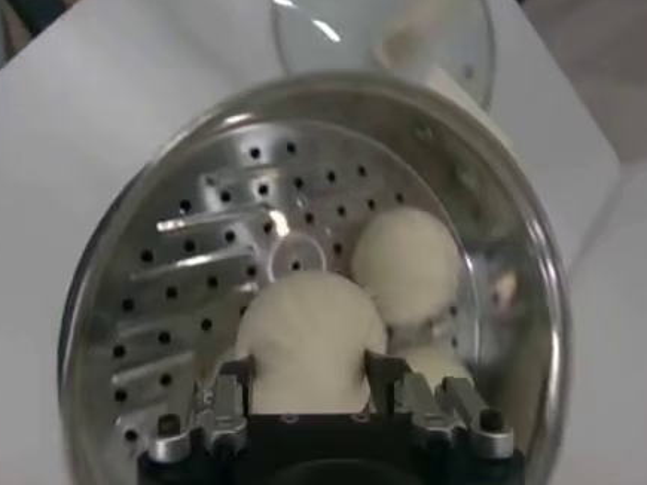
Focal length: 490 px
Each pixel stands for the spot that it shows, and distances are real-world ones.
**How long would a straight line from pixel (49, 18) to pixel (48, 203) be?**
0.917 meters.

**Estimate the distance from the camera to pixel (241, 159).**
0.293 meters.

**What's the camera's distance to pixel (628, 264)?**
0.628 meters.

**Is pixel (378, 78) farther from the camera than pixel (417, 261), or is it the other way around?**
Pixel (417, 261).

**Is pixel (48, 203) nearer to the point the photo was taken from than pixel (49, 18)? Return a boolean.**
True

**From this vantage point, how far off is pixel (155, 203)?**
0.266 meters.

